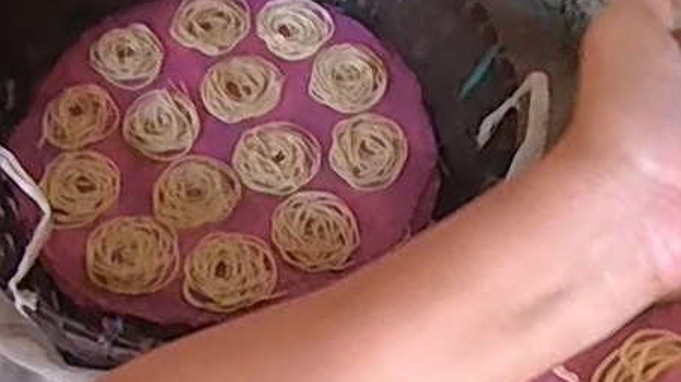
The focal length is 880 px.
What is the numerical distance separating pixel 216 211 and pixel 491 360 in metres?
0.46

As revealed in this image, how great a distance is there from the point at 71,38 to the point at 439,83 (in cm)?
34.2

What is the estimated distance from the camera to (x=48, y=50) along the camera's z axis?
801 millimetres

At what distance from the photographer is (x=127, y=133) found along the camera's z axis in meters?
0.75

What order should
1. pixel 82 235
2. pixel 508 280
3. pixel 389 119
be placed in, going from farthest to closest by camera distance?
1. pixel 389 119
2. pixel 82 235
3. pixel 508 280

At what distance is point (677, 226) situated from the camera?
27.9 cm

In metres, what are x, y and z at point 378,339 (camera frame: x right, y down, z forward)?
(0.012, 0.047, 0.277)

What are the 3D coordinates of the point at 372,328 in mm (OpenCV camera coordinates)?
(10, 44, 277)

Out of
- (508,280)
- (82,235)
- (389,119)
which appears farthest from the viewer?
(389,119)

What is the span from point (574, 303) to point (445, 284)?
0.136 ft

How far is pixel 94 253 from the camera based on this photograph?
68.4 cm

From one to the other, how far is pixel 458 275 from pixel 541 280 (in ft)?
0.09

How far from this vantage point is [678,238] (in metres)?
0.28

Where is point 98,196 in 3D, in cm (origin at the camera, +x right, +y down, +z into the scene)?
(-20.2, 0.5, 72.0)

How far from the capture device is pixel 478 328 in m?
0.28

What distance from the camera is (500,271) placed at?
0.28m

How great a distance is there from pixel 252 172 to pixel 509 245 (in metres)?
0.47

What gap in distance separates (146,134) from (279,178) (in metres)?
0.12

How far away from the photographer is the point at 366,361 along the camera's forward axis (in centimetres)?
27.6

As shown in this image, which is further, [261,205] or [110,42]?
[110,42]

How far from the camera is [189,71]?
790mm
